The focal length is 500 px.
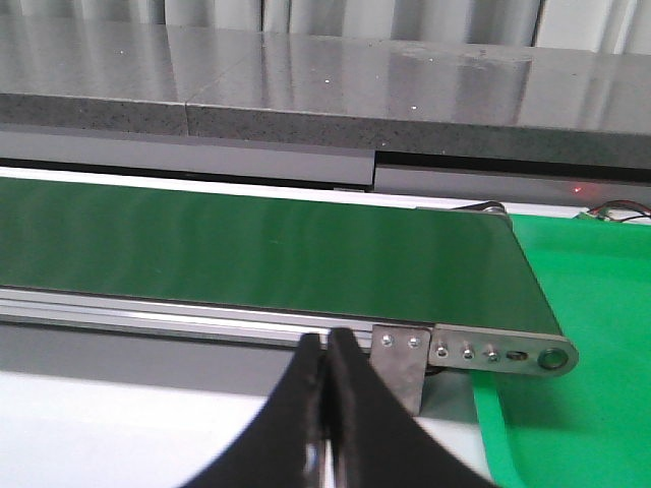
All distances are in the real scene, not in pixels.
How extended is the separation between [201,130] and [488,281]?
386 mm

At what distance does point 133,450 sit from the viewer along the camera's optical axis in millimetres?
288

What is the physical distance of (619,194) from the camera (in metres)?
0.592

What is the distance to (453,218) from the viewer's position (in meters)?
0.408

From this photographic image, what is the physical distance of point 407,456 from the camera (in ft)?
0.219

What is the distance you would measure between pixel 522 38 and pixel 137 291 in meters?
1.069

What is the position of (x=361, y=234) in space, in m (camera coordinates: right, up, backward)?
(0.030, -0.002, -0.378)

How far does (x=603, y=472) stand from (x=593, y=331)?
0.438 feet

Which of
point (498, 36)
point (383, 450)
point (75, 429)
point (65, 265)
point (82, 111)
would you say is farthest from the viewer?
point (498, 36)

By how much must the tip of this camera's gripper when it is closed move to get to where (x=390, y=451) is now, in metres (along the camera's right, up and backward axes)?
(0.006, 0.002, 0.048)

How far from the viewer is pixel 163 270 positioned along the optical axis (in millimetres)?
324

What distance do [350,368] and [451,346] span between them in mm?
210

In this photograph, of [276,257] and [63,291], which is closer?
[63,291]

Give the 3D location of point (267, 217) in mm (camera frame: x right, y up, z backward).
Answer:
(-44, 12, -395)

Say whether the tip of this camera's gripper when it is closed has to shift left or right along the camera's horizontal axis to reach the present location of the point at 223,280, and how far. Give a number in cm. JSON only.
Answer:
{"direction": "left", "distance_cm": 6.6}

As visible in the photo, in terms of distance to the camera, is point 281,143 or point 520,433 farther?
point 281,143

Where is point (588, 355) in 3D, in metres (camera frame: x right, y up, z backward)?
(0.194, -0.090, -0.369)

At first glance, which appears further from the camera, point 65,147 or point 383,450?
point 65,147

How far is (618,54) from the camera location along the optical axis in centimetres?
103.9

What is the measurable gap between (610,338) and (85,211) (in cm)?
41.5

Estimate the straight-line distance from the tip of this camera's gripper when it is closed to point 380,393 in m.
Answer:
0.033

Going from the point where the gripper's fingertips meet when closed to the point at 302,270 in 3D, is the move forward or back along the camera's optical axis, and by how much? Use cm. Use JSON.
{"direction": "forward", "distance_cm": 21.5}

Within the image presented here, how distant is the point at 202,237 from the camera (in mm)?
363

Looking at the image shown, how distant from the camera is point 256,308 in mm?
297

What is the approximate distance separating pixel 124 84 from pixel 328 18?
0.617 m

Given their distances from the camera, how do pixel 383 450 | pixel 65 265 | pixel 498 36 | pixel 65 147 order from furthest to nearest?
pixel 498 36 → pixel 65 147 → pixel 65 265 → pixel 383 450

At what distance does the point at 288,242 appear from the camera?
363mm
